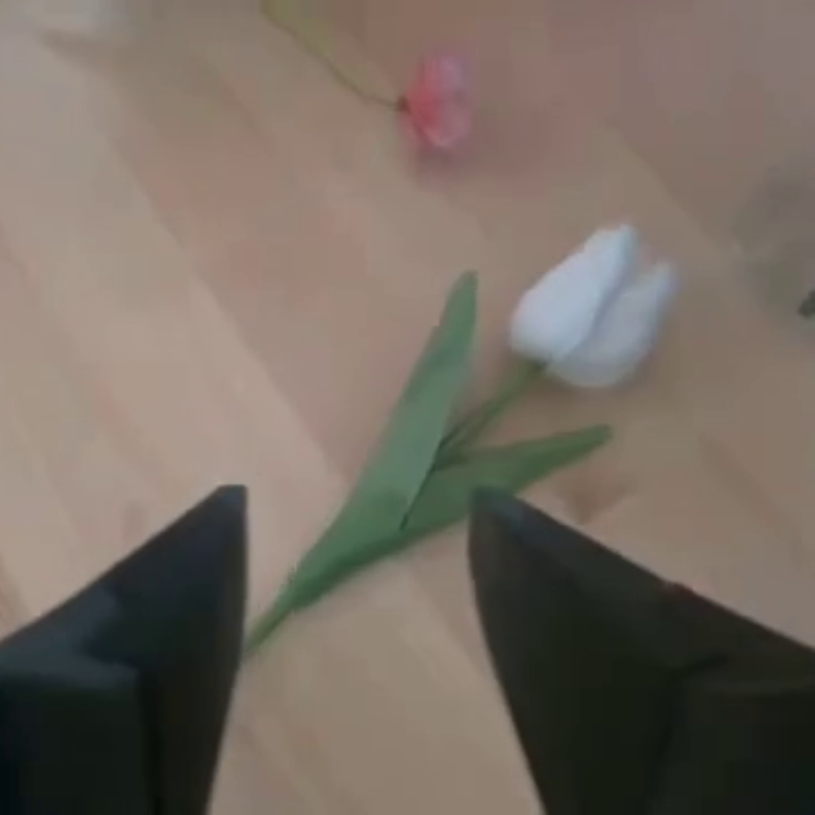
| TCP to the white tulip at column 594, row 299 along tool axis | 88 mm. |
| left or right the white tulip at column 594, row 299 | Right. |
